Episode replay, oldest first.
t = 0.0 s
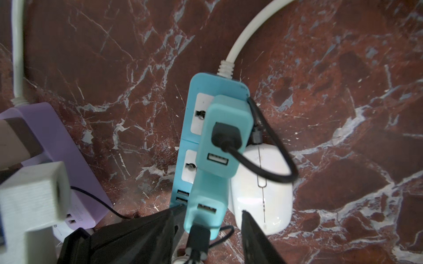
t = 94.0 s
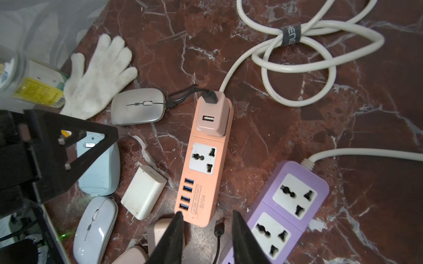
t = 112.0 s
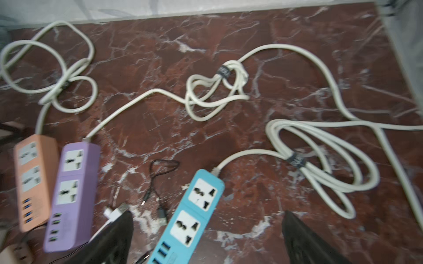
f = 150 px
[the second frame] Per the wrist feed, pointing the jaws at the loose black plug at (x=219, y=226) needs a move down.
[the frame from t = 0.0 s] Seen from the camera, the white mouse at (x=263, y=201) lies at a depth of 13.9 cm.
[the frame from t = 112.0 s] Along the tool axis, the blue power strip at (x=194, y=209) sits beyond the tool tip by 8.6 cm.
